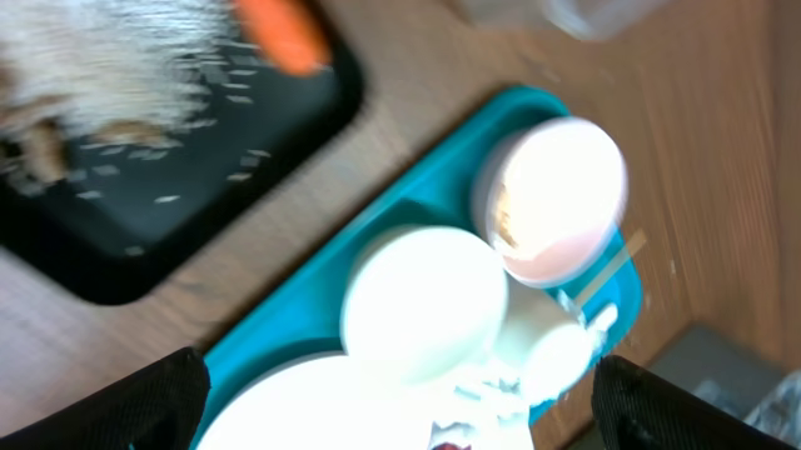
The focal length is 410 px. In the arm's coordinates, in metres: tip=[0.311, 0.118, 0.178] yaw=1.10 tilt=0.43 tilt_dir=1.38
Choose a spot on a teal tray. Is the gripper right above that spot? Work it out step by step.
Teal tray: at (288, 330)
Going straight down, the gripper lands at: (282, 187)
Error right in the image ≈ -0.005 m
Error up in the image ≈ -0.105 m
Image right, in the arm's axes = (cos(yaw), sin(yaw)) = (cos(1.10), sin(1.10)) = (0.454, 0.891)
Image up, in the arm's axes = (-sin(yaw), cos(yaw)) = (-0.891, 0.454)
Move = error right × image right + error up × image up = -0.005 × (0.454, 0.891) + (-0.105) × (-0.891, 0.454) = (0.091, -0.052) m
New position = tip + move = (0.311, 0.118) + (0.091, -0.052) = (0.402, 0.066) m
Distance to move = √(0.091² + (-0.052)²) = 0.105 m
Lined up (within 0.02 m)? 0.105 ≥ 0.02, so no
